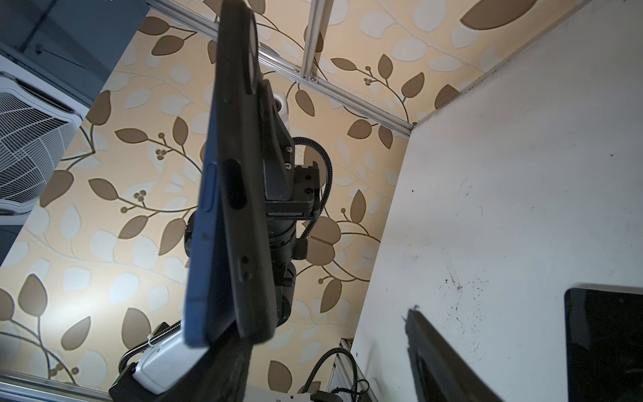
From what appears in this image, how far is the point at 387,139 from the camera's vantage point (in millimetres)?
863

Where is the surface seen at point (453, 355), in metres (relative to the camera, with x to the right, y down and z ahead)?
(0.038, 0.046, 0.069)

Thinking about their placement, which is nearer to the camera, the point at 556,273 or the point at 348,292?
the point at 556,273

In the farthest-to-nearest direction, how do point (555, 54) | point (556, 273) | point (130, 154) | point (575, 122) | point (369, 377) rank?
point (130, 154), point (369, 377), point (555, 54), point (575, 122), point (556, 273)

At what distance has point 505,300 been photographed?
30.8cm

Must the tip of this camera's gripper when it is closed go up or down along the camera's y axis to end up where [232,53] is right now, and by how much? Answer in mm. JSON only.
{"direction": "up", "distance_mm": 108}

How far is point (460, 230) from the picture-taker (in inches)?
16.81

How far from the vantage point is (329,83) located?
0.80m

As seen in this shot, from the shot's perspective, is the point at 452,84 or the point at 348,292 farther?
the point at 348,292

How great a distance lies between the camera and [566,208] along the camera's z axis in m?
0.28

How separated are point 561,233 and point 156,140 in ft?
3.05

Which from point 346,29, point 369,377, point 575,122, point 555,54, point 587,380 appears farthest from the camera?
point 346,29

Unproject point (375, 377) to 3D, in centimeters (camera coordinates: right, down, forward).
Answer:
(10.4, 38.8, 51.3)

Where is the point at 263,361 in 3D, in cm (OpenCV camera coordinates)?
(-20.1, 47.1, 68.1)

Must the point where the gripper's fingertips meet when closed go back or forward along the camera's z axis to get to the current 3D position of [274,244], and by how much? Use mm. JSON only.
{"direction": "forward", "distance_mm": 146}

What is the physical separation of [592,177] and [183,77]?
96.5cm

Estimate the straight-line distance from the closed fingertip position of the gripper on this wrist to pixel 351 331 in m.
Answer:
0.76

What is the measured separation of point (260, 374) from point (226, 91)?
32.06 inches

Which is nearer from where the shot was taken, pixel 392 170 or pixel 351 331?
pixel 351 331

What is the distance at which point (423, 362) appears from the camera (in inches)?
3.03

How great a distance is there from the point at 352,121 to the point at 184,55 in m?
0.59

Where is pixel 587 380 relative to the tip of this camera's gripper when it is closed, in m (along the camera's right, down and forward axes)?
(0.239, 0.110, 0.113)

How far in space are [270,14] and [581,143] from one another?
72.5 cm

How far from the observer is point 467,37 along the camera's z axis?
0.49 meters

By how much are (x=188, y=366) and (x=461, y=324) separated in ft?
1.32

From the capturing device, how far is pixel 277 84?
31.12 inches

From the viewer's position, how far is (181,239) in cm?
66.9
